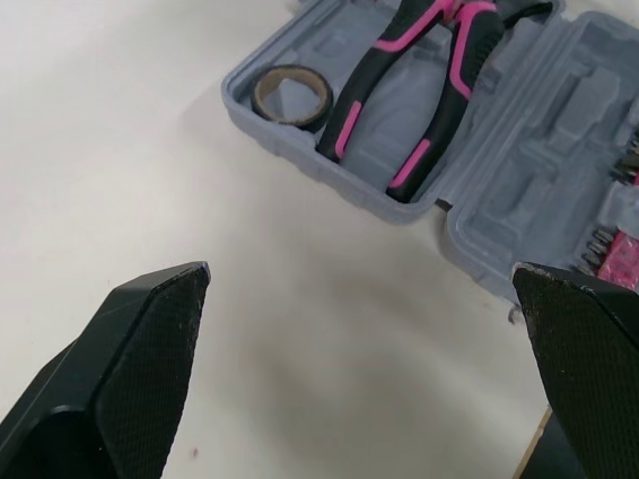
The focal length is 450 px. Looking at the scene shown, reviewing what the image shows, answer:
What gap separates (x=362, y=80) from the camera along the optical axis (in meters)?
0.211

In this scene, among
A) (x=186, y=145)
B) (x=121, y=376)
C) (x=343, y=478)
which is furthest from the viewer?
(x=186, y=145)

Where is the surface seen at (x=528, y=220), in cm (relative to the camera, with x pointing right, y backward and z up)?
(10.3, -21.6, 0.9)

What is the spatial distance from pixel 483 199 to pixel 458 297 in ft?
0.173

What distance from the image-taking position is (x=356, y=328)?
0.189 metres

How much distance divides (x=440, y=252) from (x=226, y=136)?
123mm

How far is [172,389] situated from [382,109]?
0.199m

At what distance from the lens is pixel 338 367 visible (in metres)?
0.181

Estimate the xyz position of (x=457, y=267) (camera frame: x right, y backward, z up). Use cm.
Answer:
(6.4, -20.5, -1.3)

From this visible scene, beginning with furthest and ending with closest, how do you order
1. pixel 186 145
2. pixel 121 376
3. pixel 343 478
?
pixel 186 145
pixel 343 478
pixel 121 376

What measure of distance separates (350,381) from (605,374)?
0.394 feet

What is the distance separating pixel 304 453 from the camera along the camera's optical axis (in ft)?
0.541

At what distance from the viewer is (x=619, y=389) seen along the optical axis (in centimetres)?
6.6

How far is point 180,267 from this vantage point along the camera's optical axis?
0.095 meters

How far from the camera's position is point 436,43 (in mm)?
264

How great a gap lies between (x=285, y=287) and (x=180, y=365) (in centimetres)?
11.3

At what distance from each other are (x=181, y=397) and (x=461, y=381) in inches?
5.32

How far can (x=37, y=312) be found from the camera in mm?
178

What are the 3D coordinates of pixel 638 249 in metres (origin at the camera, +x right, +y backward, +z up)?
(0.148, -0.202, -0.004)

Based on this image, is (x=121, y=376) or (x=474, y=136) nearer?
(x=121, y=376)

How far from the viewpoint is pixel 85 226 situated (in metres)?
0.198

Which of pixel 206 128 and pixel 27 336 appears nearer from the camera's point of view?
pixel 27 336

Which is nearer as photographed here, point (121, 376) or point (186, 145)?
point (121, 376)
